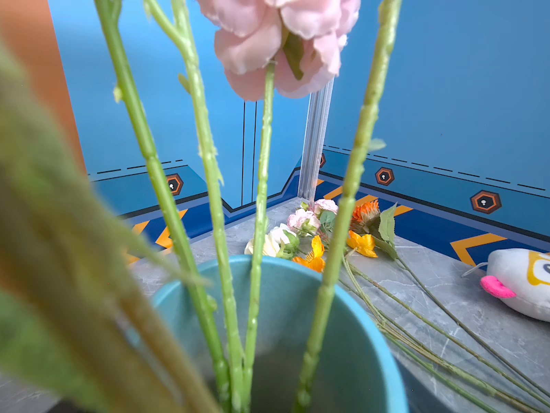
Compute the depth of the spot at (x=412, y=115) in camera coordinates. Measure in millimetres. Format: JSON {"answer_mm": 575}
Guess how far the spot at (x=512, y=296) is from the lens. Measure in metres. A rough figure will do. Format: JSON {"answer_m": 0.38}
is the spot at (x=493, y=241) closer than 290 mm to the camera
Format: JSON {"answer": false}
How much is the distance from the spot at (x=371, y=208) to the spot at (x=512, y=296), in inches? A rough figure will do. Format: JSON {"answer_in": 9}
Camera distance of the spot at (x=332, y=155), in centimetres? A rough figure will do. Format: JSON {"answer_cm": 73}
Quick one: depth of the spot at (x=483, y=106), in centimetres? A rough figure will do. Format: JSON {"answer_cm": 50}
